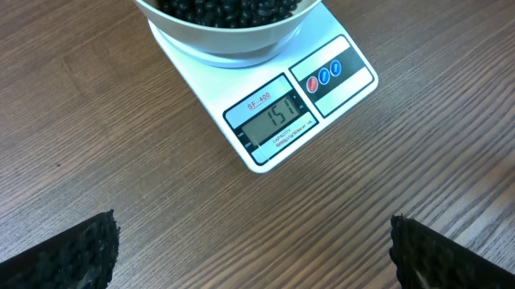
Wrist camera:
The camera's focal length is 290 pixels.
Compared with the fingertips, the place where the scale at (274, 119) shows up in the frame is higher.
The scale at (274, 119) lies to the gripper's right.
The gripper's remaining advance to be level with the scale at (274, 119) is 15.8 centimetres.
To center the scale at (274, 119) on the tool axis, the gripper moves 1.1 centimetres right and 3.3 centimetres down.
